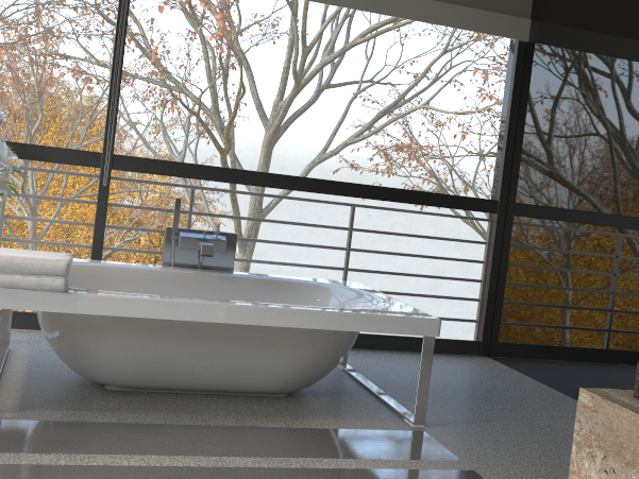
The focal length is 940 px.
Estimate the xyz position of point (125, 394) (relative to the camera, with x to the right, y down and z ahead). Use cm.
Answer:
(-87, 70, 439)

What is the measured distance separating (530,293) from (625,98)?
1.47 meters

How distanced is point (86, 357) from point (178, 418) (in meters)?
0.54

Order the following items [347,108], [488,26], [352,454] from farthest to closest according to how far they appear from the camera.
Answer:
[347,108] → [488,26] → [352,454]

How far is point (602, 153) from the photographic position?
5245 mm

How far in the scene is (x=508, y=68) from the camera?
36.1ft

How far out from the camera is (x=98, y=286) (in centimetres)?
499

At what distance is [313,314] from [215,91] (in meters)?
13.3

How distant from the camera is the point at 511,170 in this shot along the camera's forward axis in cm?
636

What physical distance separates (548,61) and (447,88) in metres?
2.37

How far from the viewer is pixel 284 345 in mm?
4368

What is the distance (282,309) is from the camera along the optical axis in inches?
161

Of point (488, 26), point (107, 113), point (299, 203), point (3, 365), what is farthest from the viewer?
point (299, 203)

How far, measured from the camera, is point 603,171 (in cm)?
521

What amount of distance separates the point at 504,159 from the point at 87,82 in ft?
35.6

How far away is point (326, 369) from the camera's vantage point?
459 centimetres

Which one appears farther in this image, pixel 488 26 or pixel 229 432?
pixel 488 26

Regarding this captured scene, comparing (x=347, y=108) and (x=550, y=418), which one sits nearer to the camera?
(x=550, y=418)

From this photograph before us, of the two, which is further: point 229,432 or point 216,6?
point 216,6

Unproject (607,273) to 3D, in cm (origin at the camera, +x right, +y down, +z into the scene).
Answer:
(158, 19, 508)

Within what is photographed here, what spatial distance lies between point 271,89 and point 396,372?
10.0 ft

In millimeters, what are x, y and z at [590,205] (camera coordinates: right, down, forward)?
(1560, -195, 5315)

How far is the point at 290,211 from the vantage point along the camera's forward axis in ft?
25.1
